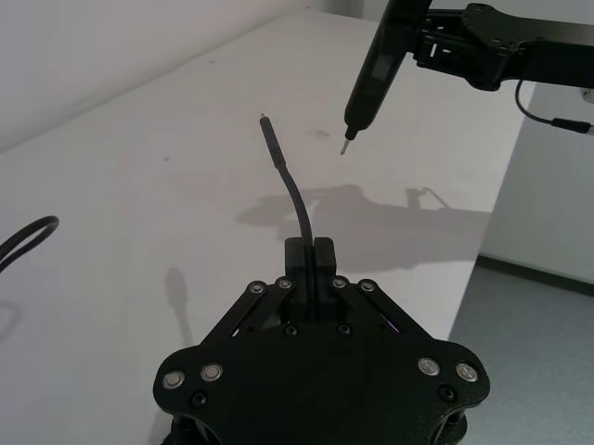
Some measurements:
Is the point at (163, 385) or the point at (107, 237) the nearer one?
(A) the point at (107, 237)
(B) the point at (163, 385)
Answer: (B) the point at (163, 385)
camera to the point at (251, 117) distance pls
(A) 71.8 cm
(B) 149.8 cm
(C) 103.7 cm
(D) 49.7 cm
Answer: (D) 49.7 cm
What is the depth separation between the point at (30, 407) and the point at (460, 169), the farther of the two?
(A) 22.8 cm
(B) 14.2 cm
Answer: (B) 14.2 cm
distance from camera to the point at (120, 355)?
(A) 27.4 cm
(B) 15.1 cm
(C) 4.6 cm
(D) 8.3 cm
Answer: (A) 27.4 cm
